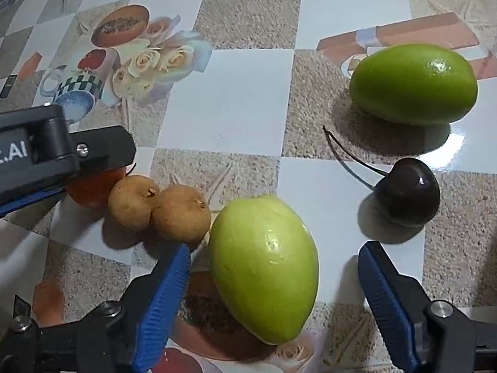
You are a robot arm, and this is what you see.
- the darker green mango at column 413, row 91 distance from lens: 11 centimetres.
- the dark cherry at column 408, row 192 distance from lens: 11 centimetres.
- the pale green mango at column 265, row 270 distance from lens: 10 centimetres.
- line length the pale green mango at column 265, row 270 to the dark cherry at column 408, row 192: 6 centimetres.
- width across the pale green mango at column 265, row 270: 4 centimetres.
